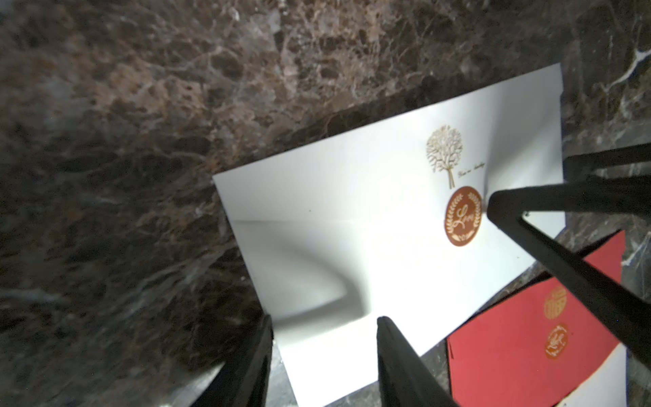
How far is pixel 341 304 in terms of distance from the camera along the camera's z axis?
0.346 feet

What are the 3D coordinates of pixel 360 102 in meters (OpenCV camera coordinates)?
(0.018, -0.039, 0.101)

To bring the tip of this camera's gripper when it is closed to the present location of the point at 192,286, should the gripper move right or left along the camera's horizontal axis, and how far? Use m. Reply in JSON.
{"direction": "left", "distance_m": 0.047}

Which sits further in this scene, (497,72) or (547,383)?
(547,383)

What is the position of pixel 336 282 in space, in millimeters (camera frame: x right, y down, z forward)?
(7, 36, 103)

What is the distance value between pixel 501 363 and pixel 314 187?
0.18 meters

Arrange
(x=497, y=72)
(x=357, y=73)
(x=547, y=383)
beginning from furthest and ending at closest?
1. (x=547, y=383)
2. (x=497, y=72)
3. (x=357, y=73)

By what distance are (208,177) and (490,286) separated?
0.17m

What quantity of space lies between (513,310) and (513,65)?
14.9 cm

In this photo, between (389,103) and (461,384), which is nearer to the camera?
(389,103)

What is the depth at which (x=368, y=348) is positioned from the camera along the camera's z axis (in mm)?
113

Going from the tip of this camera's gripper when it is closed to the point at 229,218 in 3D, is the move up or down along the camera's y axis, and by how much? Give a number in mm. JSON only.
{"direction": "up", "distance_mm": 43}

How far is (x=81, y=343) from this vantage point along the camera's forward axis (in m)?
0.07

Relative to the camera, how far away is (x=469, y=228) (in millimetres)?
130

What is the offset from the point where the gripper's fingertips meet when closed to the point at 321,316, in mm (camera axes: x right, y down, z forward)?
(1, 0, 8)

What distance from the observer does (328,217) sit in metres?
0.10

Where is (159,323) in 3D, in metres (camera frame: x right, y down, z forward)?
(-0.057, 0.042, 0.081)

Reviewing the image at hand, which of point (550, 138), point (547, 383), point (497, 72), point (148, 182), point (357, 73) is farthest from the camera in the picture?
point (547, 383)

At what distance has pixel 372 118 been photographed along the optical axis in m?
0.10

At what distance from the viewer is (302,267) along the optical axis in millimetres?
98

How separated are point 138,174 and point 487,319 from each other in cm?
20.0

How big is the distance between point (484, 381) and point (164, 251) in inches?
8.11

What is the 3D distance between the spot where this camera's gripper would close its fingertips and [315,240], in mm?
33

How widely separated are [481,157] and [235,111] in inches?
5.10

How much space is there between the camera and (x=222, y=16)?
80 mm

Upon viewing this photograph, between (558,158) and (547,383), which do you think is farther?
(547,383)

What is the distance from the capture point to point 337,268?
0.10m
